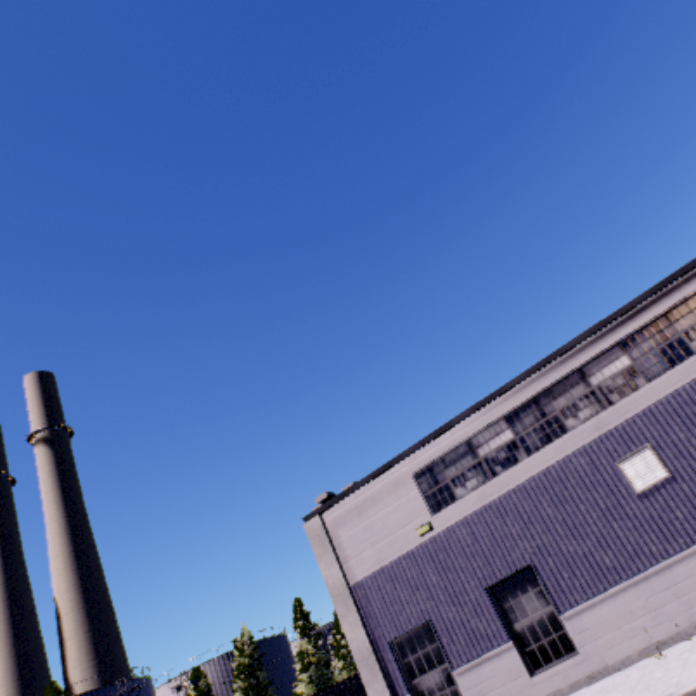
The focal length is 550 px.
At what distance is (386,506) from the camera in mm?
17159

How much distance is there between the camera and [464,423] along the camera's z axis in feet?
54.2

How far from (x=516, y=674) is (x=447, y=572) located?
3.21 meters

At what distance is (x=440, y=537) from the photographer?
15.9 meters

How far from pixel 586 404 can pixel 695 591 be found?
5382 millimetres

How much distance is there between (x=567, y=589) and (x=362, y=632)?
20.8ft

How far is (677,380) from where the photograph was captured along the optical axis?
13.6 metres

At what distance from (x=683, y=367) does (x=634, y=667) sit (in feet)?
24.9

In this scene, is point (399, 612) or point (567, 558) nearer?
point (567, 558)

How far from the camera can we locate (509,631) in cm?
1419

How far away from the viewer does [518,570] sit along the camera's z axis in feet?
47.5

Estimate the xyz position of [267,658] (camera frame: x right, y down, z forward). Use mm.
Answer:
(-9894, 40118, 70267)

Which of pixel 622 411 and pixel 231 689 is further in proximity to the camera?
pixel 231 689

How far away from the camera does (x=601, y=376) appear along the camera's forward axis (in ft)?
48.5

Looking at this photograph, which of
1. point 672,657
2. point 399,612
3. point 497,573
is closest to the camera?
point 672,657

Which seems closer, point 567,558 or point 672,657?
point 672,657

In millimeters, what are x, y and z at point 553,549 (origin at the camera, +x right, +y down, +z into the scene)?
(5619, 5535, 14086)

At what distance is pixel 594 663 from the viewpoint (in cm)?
1279

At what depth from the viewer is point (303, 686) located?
214 ft

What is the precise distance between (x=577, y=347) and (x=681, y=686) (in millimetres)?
8942

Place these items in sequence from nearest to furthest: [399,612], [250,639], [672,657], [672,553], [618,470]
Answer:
[672,657] → [672,553] → [618,470] → [399,612] → [250,639]

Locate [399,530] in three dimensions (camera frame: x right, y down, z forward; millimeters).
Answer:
(1662, 5725, 16714)

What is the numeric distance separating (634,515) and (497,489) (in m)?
3.75
